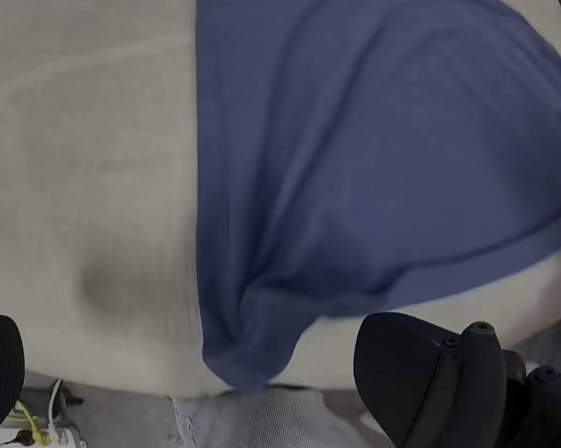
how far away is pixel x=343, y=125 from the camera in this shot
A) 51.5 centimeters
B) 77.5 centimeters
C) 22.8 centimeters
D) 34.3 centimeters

C)

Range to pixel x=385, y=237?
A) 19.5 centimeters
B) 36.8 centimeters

A)

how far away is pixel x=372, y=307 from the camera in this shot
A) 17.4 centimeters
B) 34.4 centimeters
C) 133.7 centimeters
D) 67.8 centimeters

A)

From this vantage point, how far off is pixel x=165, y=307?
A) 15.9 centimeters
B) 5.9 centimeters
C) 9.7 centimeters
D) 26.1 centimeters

A)

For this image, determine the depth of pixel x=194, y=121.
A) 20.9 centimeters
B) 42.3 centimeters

A)

